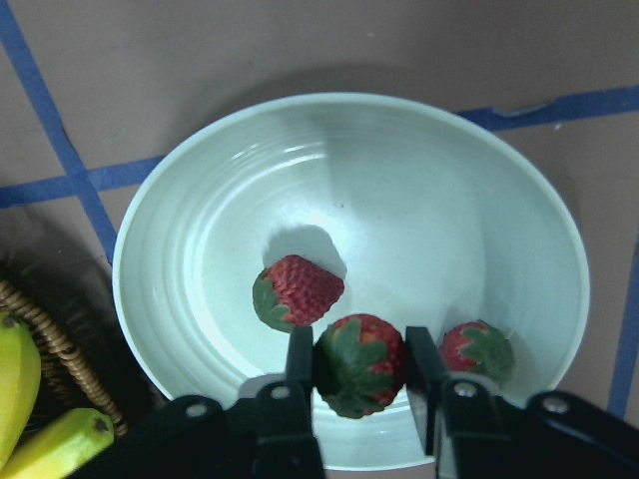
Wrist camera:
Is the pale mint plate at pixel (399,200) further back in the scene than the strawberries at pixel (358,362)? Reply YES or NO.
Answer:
YES
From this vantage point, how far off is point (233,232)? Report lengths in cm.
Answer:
I'd say 20.0 centimeters.
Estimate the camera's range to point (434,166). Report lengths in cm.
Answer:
About 17.4 centimeters from the camera.
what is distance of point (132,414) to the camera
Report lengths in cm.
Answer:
I'd estimate 25.2 centimeters.
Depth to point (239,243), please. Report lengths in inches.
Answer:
It's roughly 8.0 inches from the lens.
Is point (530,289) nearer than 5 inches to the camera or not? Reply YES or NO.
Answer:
NO
